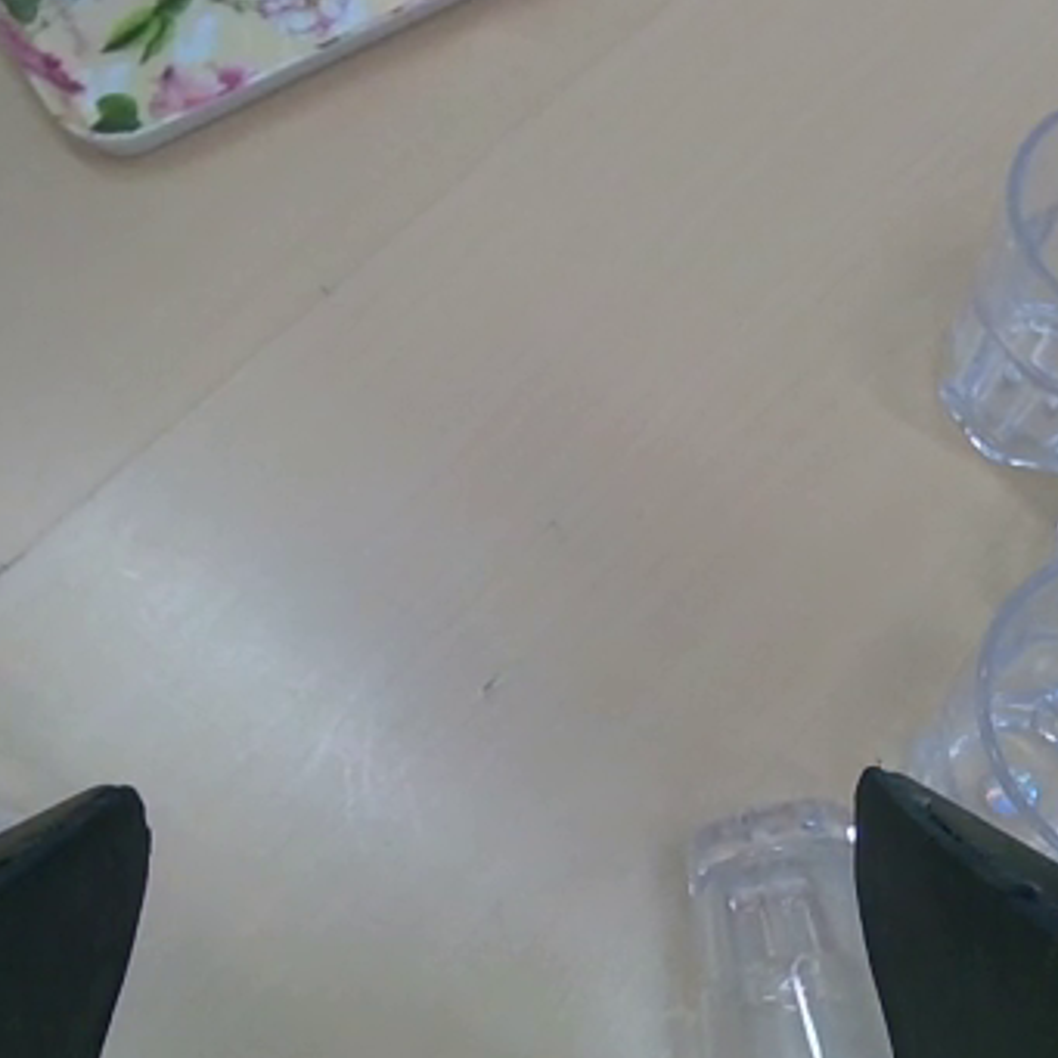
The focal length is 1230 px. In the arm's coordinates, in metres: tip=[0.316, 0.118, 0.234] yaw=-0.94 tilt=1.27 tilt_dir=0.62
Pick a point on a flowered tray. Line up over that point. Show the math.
Flowered tray: pixel (150, 10)
Spot straight below the gripper: (502, 1007)
Gap right in the picture ≈ -0.134 m
Gap up in the picture ≈ 0.356 m
Picture right, in the arm's axes = (cos(yaw), sin(yaw)) = (cos(-0.94), sin(-0.94)) = (0.590, -0.808)
Picture up, in the arm's axes = (-sin(yaw), cos(yaw)) = (0.808, 0.590)
Move = gap right × picture right + gap up × picture up = -0.134 × (0.590, -0.808) + 0.356 × (0.808, 0.590) = (0.209, 0.318) m
Goal = tip + move = (0.316, 0.118) + (0.209, 0.318) = (0.525, 0.436) m
Length of the move = √(0.209² + 0.318²) = 0.381 m
Lined up to begin with (within 0.02 m)? 0.381 ≥ 0.02, so no
